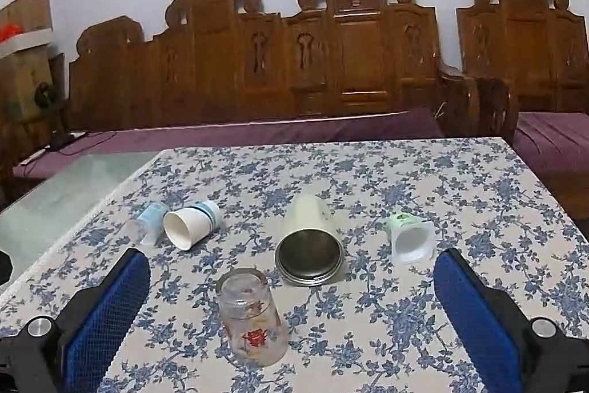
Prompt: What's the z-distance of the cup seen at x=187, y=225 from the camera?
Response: ~54.0 centimetres

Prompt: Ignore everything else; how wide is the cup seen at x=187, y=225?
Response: ~6.0 centimetres

